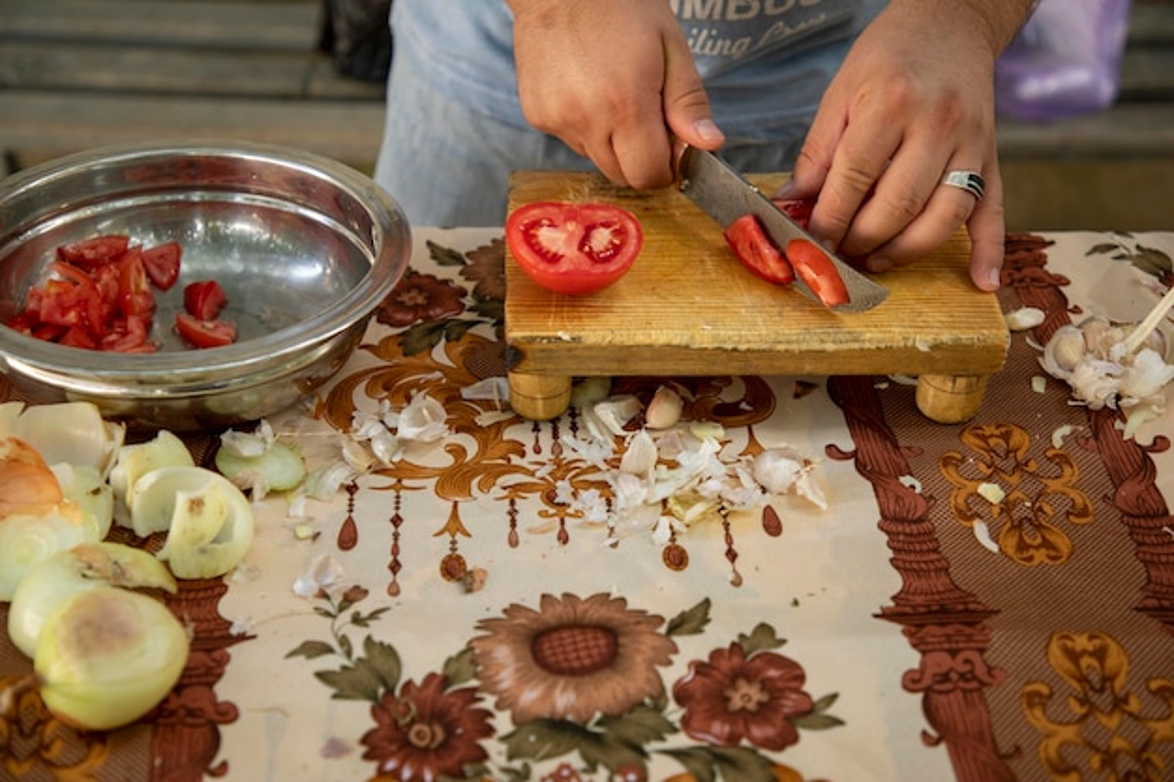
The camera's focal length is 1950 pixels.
### What's the depth of the kitchen knife at (x=777, y=224) in this frame? (in centimeters) Number only.
107.9

### Is distance camera to the peeled onion at (x=77, y=580) smaller than 50 cm?
nope

### In this picture, how far from the camera is the spot at pixel (x=601, y=222)? (in centimeters) Number only.
108.5

### If you stretched a string from the kitchen knife at (x=777, y=224) straight to the sliced onion piece at (x=109, y=657), how long would it be? (in centimeters) Number only.
43.0

### camera to the sliced onion piece at (x=109, y=657) distance pls
(in centimeters) Number only.
89.8

### Tell me the distance from the viewpoint to the red tomato at (x=574, y=244). (in centimeters) Number only.
106.3

### Where along the depth axis is the wooden cutting board at (x=737, y=314), counting from the camera? (in centimeters) Number only.
106.7

### I want to know how far the spot at pixel (x=1086, y=548) is from the camera. (in centimeters) Number only.
101.8

